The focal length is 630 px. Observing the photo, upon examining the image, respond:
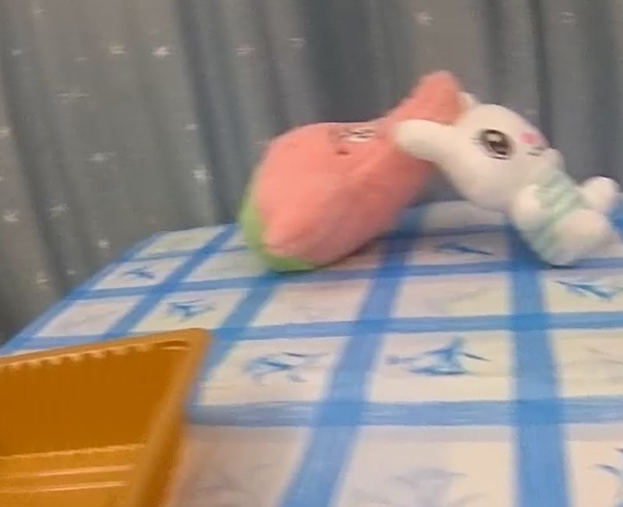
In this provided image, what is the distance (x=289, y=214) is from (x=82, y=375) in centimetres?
23.0

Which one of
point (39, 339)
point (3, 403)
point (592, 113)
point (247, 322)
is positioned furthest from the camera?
point (592, 113)

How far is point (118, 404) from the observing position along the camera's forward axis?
0.385 metres

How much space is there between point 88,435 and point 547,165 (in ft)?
1.368

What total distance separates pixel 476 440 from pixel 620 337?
0.479 ft

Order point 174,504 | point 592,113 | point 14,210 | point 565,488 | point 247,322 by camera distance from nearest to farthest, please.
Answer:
point 565,488
point 174,504
point 247,322
point 592,113
point 14,210

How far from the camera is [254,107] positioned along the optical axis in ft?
2.723

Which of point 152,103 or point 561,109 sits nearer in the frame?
point 561,109

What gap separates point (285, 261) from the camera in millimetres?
600

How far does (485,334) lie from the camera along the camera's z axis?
17.24 inches

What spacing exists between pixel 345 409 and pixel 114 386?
0.475 ft

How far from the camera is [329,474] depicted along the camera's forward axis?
1.080 feet

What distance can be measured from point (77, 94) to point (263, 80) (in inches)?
10.85

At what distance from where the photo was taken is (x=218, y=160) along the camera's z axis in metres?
0.869

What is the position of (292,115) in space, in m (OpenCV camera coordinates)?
(-0.025, -0.184, 0.841)

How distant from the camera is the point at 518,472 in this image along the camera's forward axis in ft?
0.984

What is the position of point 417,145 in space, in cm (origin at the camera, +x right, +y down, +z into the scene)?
(8.7, -9.2, 52.8)

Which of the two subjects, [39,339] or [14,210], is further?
[14,210]

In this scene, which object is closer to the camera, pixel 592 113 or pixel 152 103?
pixel 592 113

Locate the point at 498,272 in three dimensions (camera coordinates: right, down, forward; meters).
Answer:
(0.160, 0.013, 0.540)

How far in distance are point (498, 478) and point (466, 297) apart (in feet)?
0.714

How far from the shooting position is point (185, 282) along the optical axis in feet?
2.149

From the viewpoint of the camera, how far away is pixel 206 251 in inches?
29.26
